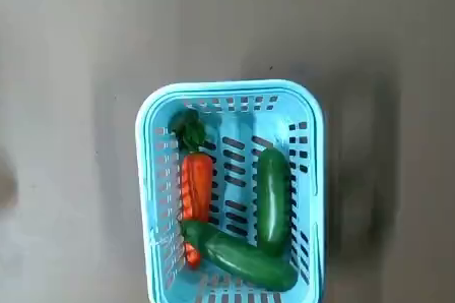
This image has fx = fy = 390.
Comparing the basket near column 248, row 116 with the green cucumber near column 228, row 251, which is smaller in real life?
The green cucumber.

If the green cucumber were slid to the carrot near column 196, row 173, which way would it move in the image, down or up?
Up.

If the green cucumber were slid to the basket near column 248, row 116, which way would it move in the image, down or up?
Up.

